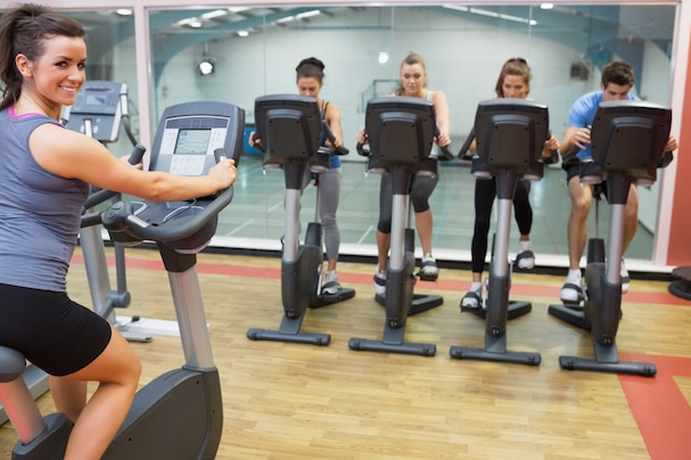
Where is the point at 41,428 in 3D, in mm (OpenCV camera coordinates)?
(-859, 561, 1907)

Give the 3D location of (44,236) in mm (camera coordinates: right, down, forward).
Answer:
(-762, 16, 1710)

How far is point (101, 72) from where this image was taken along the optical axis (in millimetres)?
6340

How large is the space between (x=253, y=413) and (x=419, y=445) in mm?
785

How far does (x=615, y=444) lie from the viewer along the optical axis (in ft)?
9.35

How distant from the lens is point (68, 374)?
6.02 feet

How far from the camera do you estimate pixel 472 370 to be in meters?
3.60

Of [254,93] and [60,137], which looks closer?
[60,137]

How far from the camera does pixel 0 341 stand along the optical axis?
1.69 m

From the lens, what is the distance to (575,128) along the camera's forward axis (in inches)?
160

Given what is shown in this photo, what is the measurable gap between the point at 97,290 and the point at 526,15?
3782mm

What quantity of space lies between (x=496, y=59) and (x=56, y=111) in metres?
4.28

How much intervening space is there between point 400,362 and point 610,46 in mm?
3226

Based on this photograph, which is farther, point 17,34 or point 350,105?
point 350,105

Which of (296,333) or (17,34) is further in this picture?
(296,333)

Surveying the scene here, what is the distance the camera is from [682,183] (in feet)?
16.7

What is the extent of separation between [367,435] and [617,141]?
185cm

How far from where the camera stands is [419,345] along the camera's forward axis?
3825 mm

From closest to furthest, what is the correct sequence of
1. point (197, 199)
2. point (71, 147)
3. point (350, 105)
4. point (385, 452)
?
point (71, 147), point (197, 199), point (385, 452), point (350, 105)

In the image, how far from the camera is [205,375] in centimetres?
236

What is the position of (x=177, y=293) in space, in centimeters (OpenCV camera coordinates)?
(-58, 22, 231)

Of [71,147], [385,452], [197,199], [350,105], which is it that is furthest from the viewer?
[350,105]

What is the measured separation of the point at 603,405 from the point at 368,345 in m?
1.28
